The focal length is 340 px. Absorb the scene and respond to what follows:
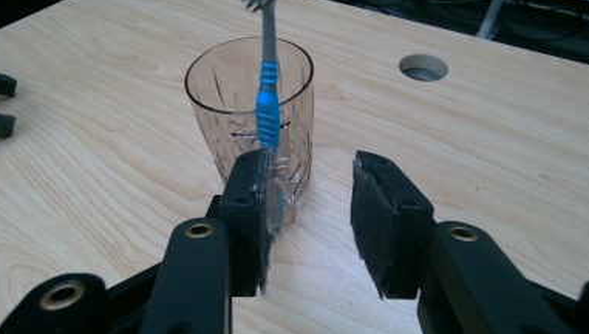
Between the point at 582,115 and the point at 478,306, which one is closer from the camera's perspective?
the point at 478,306

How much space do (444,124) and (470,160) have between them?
44mm

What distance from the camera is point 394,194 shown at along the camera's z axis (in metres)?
0.079

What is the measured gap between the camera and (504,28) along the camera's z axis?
159.7 centimetres

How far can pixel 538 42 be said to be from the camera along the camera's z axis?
151.4 cm

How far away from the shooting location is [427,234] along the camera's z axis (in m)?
0.076

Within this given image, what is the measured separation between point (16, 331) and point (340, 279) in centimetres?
19.2

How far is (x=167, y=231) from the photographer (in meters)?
0.248

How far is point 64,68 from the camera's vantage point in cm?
39.9

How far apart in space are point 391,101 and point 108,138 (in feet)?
0.903

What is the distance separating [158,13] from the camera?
1.571ft

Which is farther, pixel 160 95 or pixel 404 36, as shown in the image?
pixel 404 36

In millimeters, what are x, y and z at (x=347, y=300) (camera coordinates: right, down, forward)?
(33, 83, 210)

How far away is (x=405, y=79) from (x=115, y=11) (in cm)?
43.1

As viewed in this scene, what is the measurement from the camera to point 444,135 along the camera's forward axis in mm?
295

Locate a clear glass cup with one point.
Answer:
[220,113]

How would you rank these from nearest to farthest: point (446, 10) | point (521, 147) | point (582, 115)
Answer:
point (521, 147) → point (582, 115) → point (446, 10)

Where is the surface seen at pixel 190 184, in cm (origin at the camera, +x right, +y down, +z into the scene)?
(-8.5, 1.5, 27.5)
